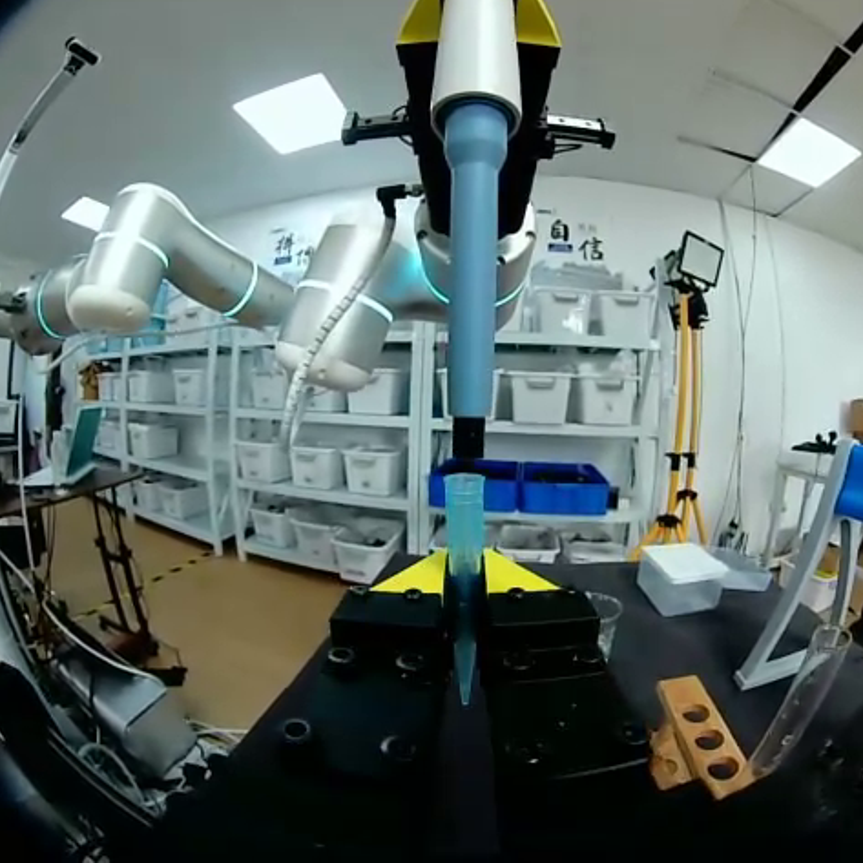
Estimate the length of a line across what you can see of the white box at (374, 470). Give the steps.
Physical size: about 24.1 cm
Endpoints: (374, 447), (374, 493)
Size in the image = 493 - 447 = 46 px
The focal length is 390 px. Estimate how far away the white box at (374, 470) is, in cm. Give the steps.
Distance = focal length * physical size / size in the image = 390 * 24.1 / 46 = 204.3 cm
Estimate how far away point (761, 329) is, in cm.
209.5
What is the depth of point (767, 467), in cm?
210.9
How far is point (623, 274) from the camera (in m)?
2.216
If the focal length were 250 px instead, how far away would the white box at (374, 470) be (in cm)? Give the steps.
Distance = focal length * physical size / size in the image = 250 * 24.1 / 46 = 131.0 cm
